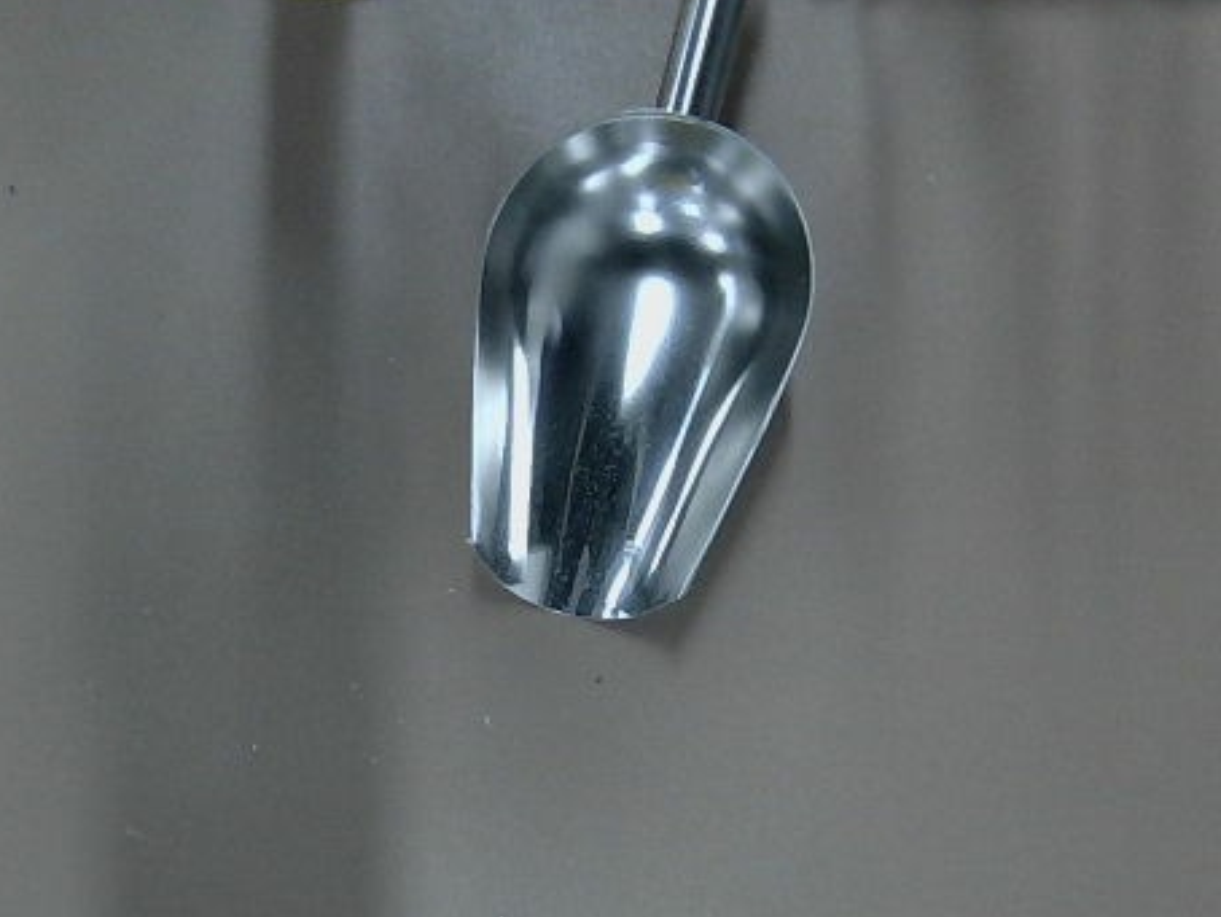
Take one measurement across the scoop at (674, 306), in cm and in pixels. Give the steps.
Actual span ≈ 9.7 cm
Edge pixels: (478, 291), (808, 317)
Span in the image = √((808 - 478)² + (317 - 291)²) = 331 px
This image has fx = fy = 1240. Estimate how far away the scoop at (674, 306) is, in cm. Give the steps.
Distance from the camera = focal length · actual span / span in the image = 1240 · 9.7 / 331 = 36.3 cm
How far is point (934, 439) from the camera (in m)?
0.40
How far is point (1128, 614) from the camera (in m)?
0.39
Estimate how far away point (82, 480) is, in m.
0.41
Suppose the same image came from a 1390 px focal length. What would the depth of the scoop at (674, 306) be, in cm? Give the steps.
Distance from the camera = focal length · actual span / span in the image = 1390 · 9.7 / 331 = 40.7 cm
